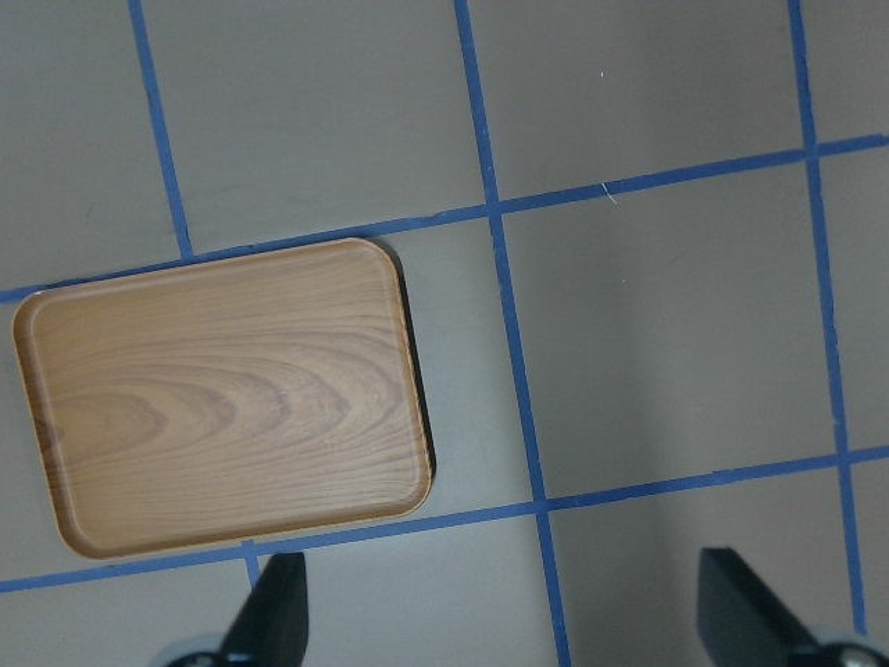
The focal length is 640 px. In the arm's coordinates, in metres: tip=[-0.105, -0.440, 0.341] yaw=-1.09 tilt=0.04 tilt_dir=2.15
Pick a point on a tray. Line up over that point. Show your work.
Tray: pixel (227, 399)
Spot straight below the gripper: (482, 360)
Error right in the picture ≈ -0.204 m
Error up in the picture ≈ -0.029 m
Picture right, in the arm's axes = (cos(yaw), sin(yaw)) = (cos(-1.09), sin(-1.09)) = (0.462, -0.887)
Picture up, in the arm's axes = (-sin(yaw), cos(yaw)) = (0.887, 0.462)
Move = error right × picture right + error up × picture up = -0.204 × (0.462, -0.887) + (-0.029) × (0.887, 0.462) = (-0.120, 0.168) m
New position = tip + move = (-0.105, -0.440) + (-0.120, 0.168) = (-0.225, -0.272) m
Length of the move = √((-0.120)² + 0.168²) = 0.206 m
Lined up to begin with (within 0.02 m)? 0.206 ≥ 0.02, so no
